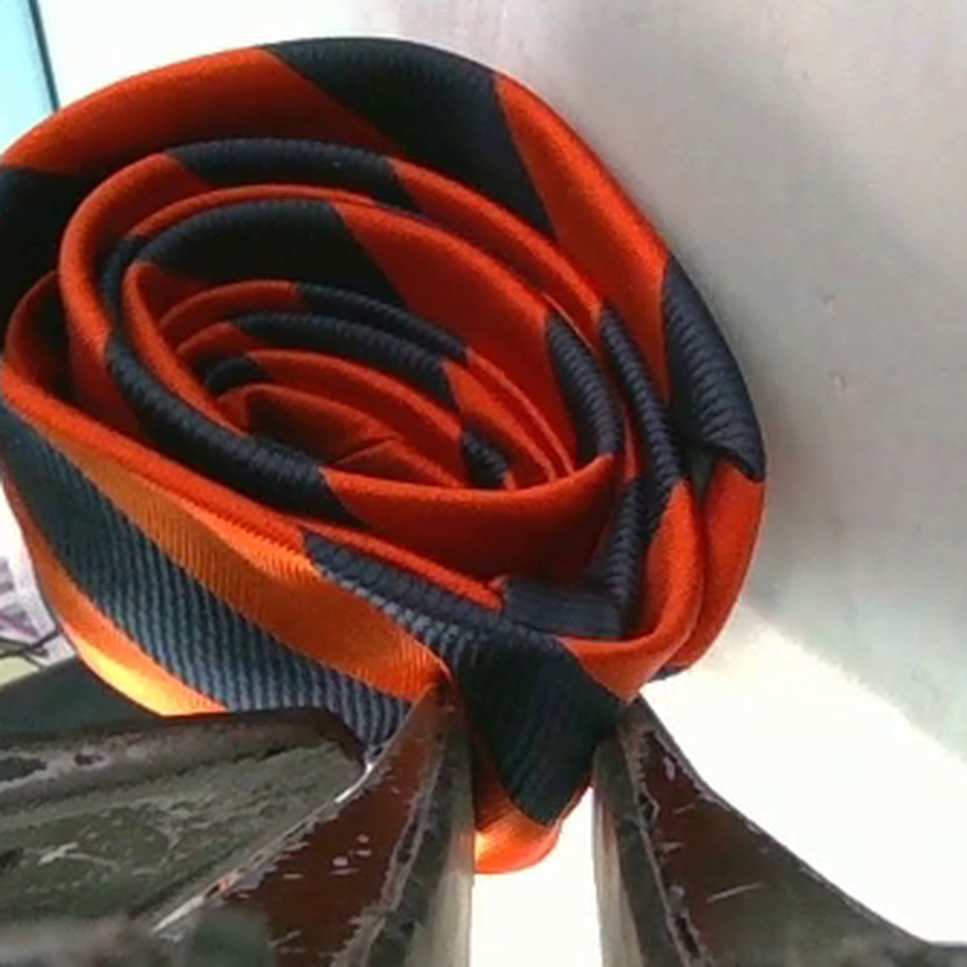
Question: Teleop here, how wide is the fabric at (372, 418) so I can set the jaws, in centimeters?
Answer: Close to 9.3 cm.

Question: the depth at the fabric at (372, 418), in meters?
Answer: Looks like 0.143 m.

